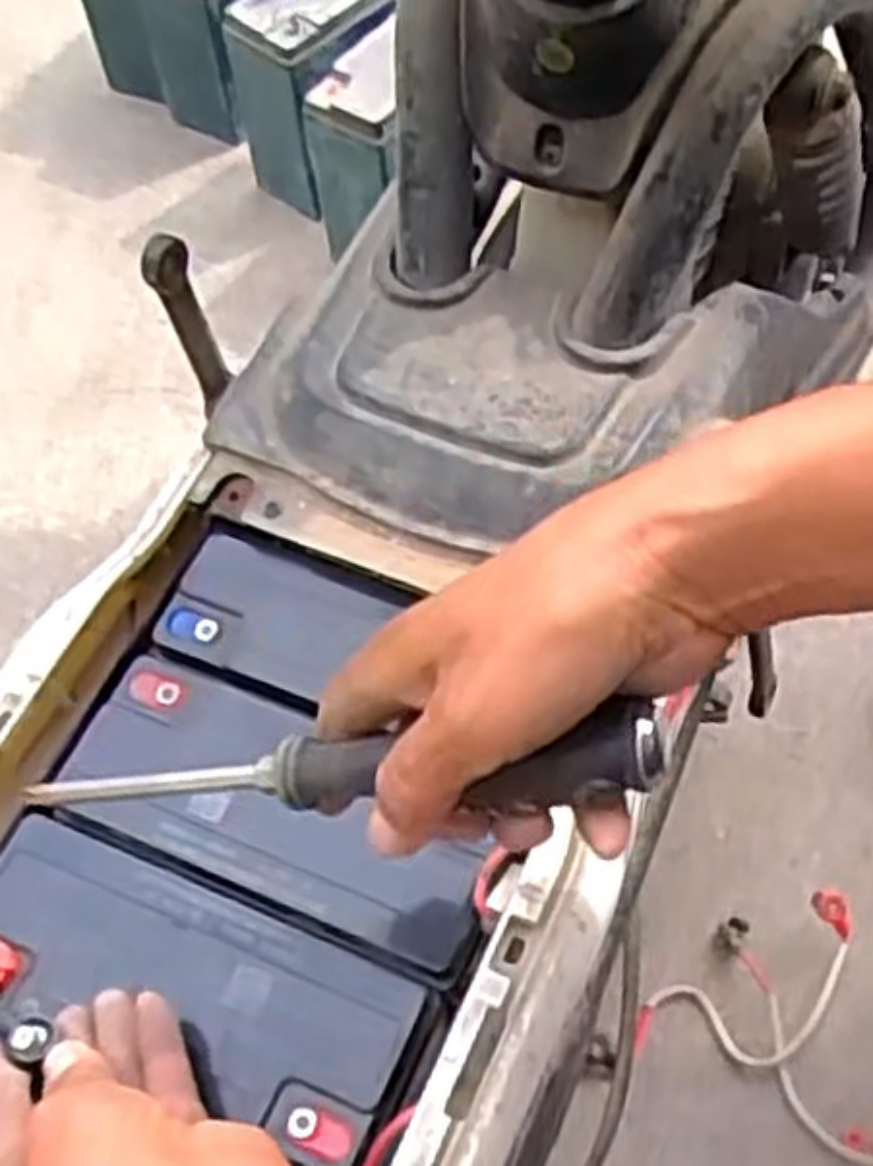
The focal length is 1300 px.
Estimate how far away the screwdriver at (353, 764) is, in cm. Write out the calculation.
Edge pixels: (25, 804), (661, 731)
True span across the view ≈ 18.6 cm
Apparent span = √((661 - 25)² + (804 - 731)²) = 640 px
Distance from the camera = focal length · true span / apparent span = 1300 · 18.6 / 640 = 37.8 cm
